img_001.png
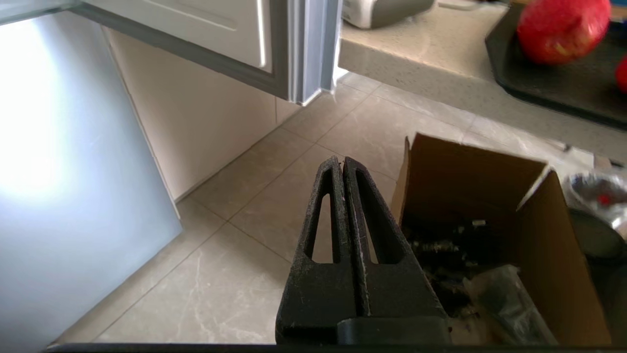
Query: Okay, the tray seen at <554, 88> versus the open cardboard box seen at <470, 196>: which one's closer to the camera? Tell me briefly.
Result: The tray.
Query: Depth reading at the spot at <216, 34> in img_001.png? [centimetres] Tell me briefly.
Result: Looks like 37.2 centimeters.
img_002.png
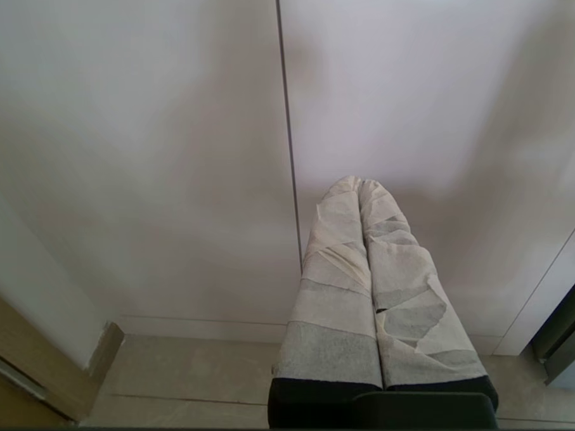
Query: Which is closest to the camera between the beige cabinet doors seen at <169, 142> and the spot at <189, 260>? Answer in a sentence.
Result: It looks like the beige cabinet doors seen at <169, 142> is nearer.
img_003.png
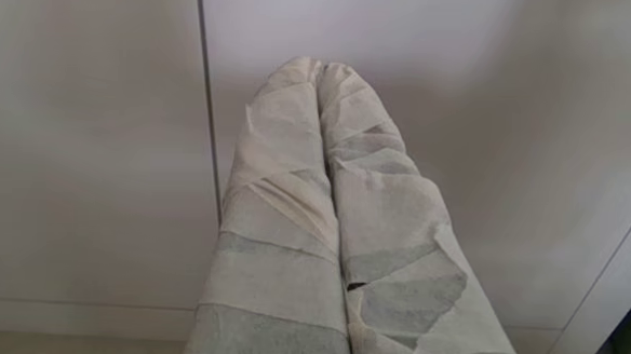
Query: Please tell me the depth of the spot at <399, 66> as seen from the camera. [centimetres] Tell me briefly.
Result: Around 60.6 centimeters.
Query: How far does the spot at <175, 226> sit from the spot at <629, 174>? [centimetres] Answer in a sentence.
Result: My estimate is 48.0 centimeters.
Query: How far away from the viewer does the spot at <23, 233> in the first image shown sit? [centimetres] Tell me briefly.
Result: Roughly 68.1 centimeters.
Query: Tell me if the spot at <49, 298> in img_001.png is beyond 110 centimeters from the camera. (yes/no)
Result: No.
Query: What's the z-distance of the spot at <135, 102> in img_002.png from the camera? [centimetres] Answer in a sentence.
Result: The depth is 54.4 centimeters.
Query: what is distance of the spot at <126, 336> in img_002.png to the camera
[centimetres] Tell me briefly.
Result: Around 108.2 centimeters.
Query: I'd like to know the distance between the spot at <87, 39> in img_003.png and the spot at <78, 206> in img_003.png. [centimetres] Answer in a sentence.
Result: I get 25.5 centimeters.
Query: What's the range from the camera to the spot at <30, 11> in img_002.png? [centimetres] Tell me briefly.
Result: About 47.0 centimeters from the camera.
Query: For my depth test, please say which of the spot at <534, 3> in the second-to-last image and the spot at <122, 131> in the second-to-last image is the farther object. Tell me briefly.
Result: Farther: the spot at <122, 131> in the second-to-last image
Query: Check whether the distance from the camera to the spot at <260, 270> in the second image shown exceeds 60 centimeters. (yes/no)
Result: Yes.
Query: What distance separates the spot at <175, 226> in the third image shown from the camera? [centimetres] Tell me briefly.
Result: 80.0 centimeters or so.
